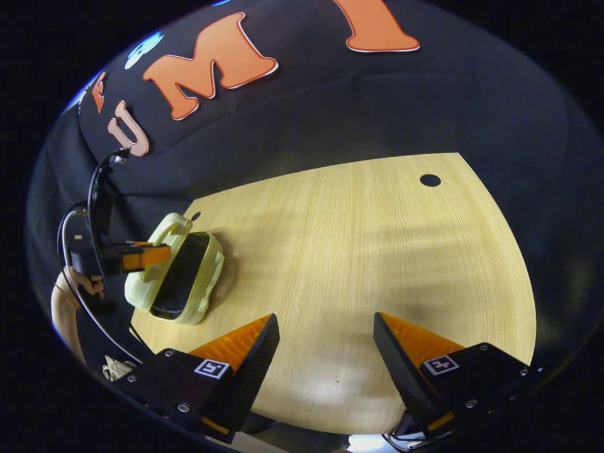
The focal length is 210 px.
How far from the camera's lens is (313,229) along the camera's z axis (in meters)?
0.482

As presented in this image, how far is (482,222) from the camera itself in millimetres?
308

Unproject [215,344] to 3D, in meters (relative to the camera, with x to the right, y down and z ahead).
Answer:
(-0.056, 0.082, 0.098)

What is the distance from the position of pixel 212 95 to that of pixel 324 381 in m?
0.746

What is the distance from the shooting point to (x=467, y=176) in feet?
1.325

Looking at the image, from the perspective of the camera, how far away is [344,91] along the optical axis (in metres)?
0.378

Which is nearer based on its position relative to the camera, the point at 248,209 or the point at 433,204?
the point at 433,204

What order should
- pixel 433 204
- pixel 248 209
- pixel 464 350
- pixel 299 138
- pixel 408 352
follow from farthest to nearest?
1. pixel 248 209
2. pixel 299 138
3. pixel 433 204
4. pixel 408 352
5. pixel 464 350

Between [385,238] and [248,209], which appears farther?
[248,209]

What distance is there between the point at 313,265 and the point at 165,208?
0.941m

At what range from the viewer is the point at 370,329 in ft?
0.900

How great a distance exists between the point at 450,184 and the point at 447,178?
3.0 cm

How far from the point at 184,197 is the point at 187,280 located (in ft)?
2.059

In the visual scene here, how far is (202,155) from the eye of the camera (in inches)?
23.92

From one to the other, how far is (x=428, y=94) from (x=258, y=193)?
0.642m

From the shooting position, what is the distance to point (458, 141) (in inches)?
16.79

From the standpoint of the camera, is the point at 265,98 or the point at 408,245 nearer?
the point at 408,245

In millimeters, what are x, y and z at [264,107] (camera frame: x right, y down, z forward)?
(-106, -353, 438)

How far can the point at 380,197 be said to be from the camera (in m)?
0.472

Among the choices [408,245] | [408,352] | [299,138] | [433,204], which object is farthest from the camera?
[299,138]

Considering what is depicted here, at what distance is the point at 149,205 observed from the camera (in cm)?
84.9

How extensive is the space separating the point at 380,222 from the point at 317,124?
13.33 inches

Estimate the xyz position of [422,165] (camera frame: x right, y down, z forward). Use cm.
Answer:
(35.0, -21.0, 49.6)
